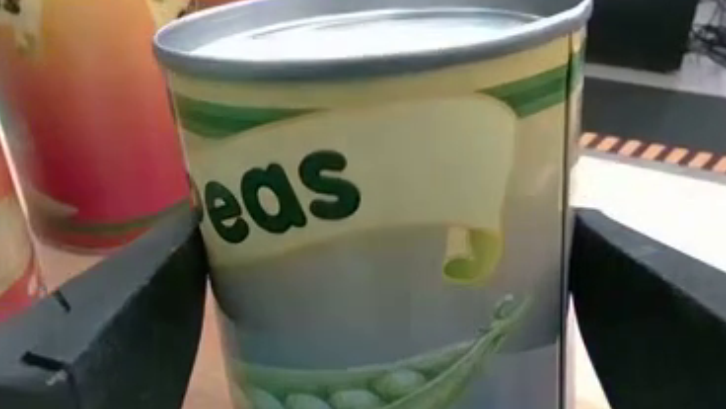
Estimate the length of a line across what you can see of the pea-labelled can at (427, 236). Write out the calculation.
Actual size ≈ 5.4 cm
Opposite edges: (204, 236), (571, 236)
Apparent size = 571 - 204 = 367 px
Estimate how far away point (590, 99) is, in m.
2.34
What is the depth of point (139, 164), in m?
0.20
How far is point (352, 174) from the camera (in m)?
0.08
